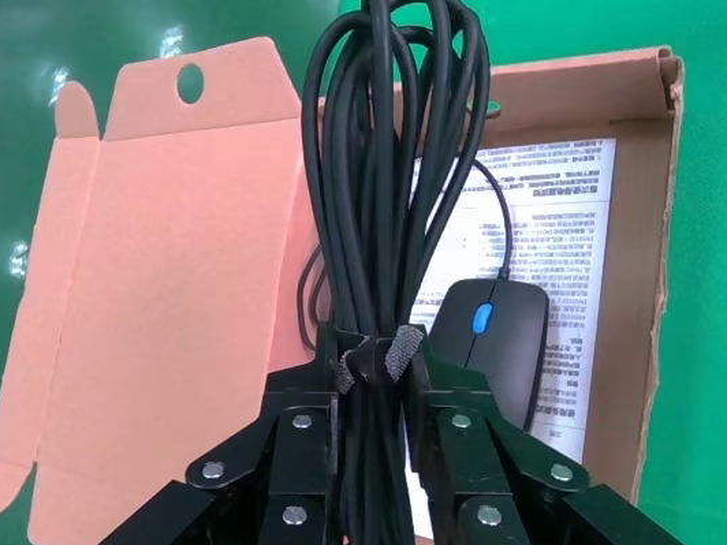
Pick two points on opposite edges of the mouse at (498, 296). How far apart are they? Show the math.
Actual size ≈ 4.9 cm
Edges: (450, 288), (548, 306)
Apparent size = √((548 − 450)² + (306 − 288)²) = 100 px
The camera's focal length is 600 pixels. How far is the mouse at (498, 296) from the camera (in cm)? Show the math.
Depth = focal length × actual size ÷ apparent size = 600 × 4.9 ÷ 100 = 29.4 cm
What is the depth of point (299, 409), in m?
0.127
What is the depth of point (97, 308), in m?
0.429
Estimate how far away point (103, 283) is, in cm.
43.0
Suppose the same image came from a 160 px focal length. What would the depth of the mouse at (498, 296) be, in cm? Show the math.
Depth = focal length × actual size ÷ apparent size = 160 × 4.9 ÷ 100 = 7.8 cm
